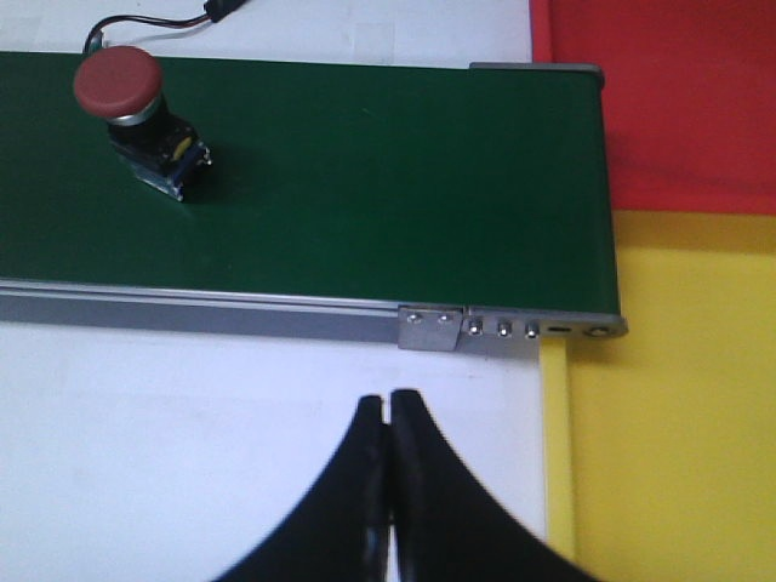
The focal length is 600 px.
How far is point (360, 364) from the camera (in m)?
0.358
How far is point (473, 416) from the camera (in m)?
0.344
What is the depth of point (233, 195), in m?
0.323
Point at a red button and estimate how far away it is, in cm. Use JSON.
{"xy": [117, 81], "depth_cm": 26.0}
